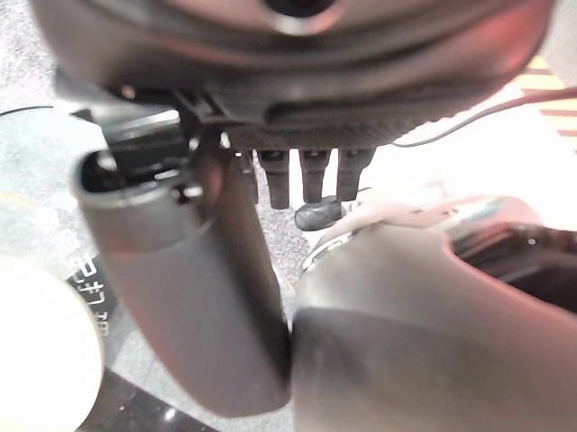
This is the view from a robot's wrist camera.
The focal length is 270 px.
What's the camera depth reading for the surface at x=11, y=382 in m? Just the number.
0.258
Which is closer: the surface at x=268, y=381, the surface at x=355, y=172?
surface at x=268, y=381
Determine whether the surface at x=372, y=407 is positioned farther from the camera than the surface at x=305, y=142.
yes
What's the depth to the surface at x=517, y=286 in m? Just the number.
0.096
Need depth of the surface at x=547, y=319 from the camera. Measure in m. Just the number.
0.101
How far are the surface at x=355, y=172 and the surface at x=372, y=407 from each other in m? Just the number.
0.099
